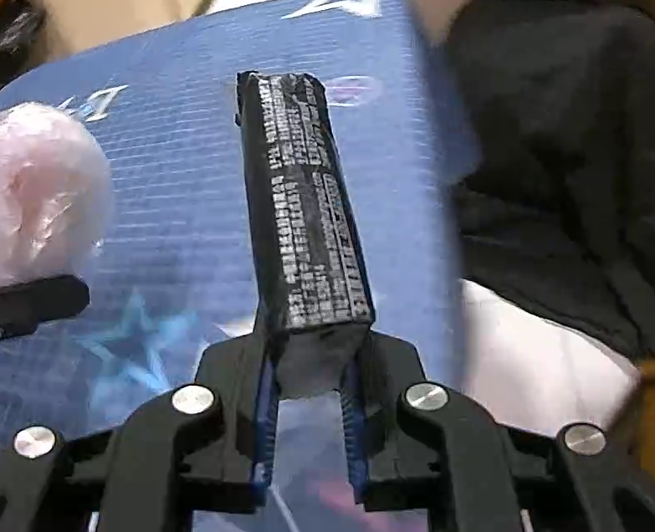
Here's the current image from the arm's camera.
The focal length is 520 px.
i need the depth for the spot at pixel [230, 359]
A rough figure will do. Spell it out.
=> Ninety-nine millimetres.
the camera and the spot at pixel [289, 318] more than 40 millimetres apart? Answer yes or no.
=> Yes.
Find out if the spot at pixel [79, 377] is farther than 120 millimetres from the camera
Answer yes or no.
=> Yes.
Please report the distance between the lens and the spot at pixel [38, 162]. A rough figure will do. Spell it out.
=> One hundred forty-one millimetres.
